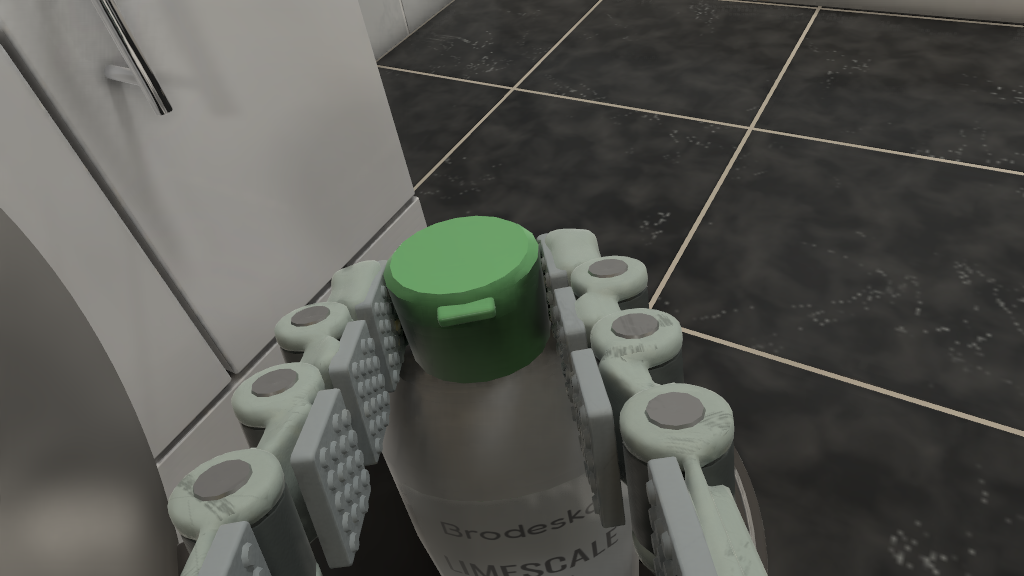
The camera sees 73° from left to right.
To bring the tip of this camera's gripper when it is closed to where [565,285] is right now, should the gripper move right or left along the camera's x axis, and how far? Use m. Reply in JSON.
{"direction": "right", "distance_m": 0.020}

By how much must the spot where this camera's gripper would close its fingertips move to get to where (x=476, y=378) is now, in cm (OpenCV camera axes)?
(0.1, 1.3, 1.3)

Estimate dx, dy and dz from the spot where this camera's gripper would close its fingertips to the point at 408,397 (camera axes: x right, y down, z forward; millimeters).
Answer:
(-16, 19, 22)

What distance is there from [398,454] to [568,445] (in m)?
0.045

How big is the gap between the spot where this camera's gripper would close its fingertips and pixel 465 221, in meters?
0.026

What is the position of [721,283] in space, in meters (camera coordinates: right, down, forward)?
(0.190, -0.004, 0.631)

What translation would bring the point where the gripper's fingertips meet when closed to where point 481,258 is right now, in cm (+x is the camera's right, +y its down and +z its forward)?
(0.2, -1.5, 0.1)

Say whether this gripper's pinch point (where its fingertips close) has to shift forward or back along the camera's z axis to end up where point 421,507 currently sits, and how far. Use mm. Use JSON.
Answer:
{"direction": "forward", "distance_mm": 49}

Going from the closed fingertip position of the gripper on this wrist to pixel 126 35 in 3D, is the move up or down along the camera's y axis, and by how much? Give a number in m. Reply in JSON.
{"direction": "up", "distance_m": 0.126}

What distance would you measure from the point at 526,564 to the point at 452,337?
9.7cm

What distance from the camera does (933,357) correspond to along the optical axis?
1.788 ft

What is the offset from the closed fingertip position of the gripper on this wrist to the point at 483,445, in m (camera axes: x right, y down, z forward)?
(0.002, 0.031, 0.024)

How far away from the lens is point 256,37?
427 millimetres

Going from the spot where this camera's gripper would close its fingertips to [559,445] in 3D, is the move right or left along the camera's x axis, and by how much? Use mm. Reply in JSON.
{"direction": "right", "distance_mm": 21}

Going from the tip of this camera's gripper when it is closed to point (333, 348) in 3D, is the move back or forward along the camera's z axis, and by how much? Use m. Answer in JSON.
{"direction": "back", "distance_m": 0.024}

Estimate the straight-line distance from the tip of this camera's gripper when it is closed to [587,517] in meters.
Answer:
0.085

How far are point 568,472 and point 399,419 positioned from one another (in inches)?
1.84

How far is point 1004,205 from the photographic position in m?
0.651

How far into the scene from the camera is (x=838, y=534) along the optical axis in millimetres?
459

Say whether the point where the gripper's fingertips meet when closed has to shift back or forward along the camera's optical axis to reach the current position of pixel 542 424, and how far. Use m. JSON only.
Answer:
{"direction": "forward", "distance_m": 0.023}
